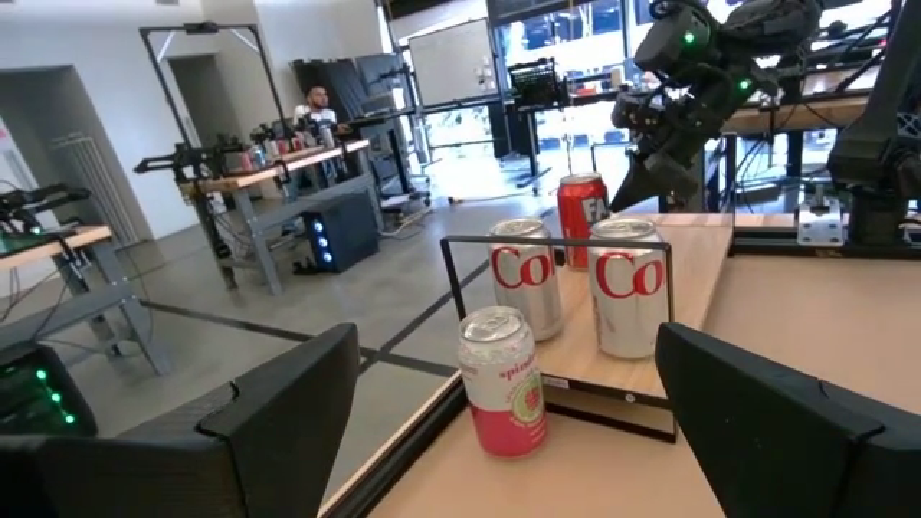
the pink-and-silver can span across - 6.3 centimeters
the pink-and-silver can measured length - 13.0 centimeters
